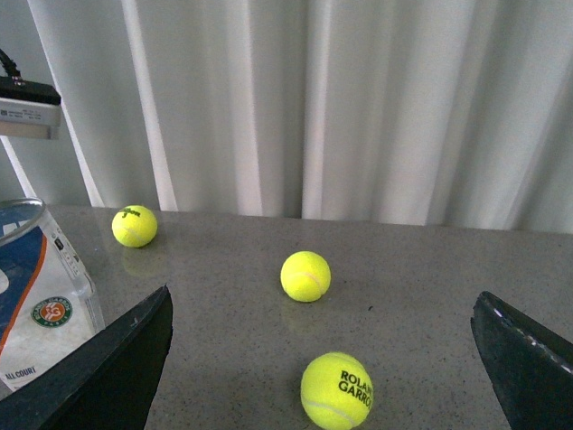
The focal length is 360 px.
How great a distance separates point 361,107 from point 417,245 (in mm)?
255

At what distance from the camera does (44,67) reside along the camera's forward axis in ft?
1.98

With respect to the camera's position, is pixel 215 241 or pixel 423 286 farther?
pixel 215 241

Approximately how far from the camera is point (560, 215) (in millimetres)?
664

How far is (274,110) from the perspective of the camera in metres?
0.60

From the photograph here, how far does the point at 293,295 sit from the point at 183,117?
1.195 ft

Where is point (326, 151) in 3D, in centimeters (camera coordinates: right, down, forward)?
(6.8, -10.8, 61.4)

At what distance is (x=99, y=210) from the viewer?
725mm

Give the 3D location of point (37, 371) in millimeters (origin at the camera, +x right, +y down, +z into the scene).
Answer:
(-184, 116, 262)

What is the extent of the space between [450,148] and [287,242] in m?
0.33

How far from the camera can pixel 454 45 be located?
509 mm

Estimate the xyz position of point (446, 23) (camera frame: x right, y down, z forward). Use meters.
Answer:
(0.222, -0.267, 0.499)

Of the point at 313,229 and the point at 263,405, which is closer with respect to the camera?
the point at 263,405

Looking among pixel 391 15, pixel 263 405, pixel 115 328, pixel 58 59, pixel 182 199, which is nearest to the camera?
pixel 115 328

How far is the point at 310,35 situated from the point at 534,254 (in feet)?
1.69

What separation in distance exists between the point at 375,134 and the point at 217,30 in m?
0.31

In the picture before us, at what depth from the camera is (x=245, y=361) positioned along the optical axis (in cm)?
40.9

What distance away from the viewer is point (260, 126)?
604 mm

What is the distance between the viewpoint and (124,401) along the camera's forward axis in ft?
0.25

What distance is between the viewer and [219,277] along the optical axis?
0.54 metres

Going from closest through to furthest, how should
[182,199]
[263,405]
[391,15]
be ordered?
[263,405], [391,15], [182,199]

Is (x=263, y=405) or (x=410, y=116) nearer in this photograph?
(x=263, y=405)

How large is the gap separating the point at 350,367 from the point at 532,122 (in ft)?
1.61
